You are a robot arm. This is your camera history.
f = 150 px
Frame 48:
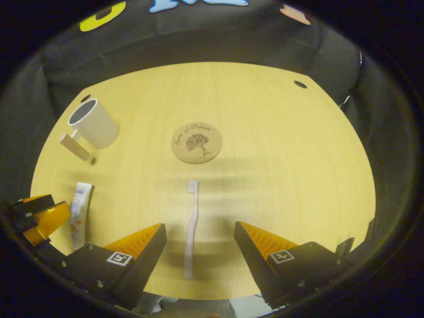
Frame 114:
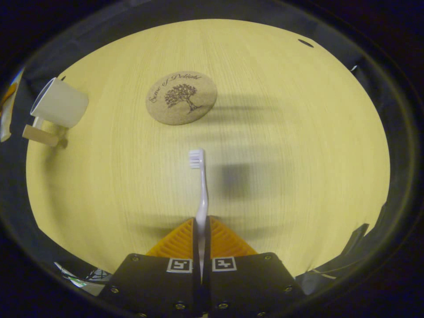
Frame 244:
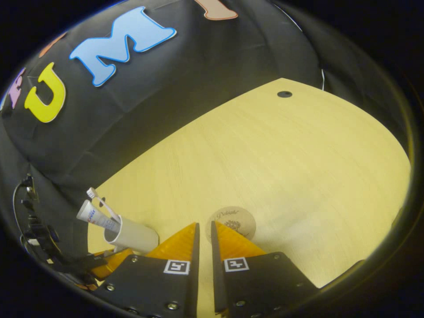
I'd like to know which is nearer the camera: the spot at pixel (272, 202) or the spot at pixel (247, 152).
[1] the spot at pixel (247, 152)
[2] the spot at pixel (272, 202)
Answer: [2] the spot at pixel (272, 202)
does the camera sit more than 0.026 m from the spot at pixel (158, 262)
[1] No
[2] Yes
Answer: [2] Yes
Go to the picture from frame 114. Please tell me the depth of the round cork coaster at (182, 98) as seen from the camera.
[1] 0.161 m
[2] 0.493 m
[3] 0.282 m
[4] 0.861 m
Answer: [1] 0.161 m
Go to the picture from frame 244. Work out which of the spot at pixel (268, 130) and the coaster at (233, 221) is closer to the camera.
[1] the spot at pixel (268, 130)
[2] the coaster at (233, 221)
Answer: [2] the coaster at (233, 221)
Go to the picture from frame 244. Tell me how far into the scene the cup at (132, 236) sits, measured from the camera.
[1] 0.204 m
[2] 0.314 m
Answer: [1] 0.204 m
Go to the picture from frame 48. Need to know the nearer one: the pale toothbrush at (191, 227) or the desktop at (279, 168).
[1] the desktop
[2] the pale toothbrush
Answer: [2] the pale toothbrush
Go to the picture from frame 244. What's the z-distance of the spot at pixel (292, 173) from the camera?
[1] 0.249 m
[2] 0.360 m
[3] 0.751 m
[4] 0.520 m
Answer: [1] 0.249 m
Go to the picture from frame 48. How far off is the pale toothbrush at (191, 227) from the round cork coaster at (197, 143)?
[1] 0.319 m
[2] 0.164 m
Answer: [2] 0.164 m
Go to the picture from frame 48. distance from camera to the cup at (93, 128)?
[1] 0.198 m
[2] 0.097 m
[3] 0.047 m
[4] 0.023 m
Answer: [1] 0.198 m
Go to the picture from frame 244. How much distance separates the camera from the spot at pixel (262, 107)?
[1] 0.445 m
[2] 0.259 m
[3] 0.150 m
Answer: [1] 0.445 m
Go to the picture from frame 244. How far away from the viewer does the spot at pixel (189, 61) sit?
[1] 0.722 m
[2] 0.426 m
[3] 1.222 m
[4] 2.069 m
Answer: [2] 0.426 m
